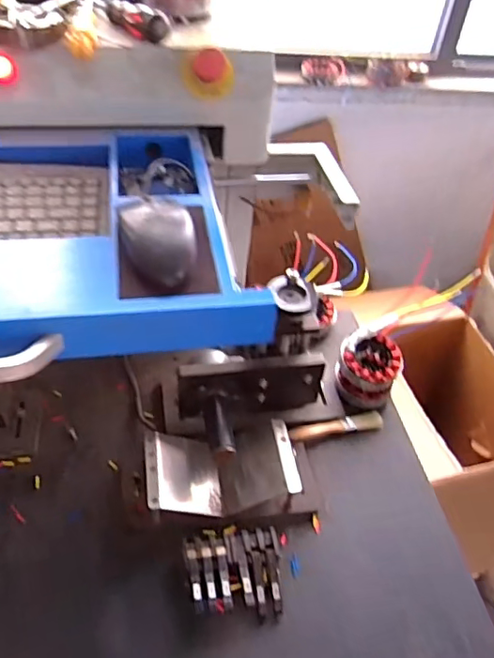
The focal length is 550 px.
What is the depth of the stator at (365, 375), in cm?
81.8
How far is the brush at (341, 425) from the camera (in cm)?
78.4
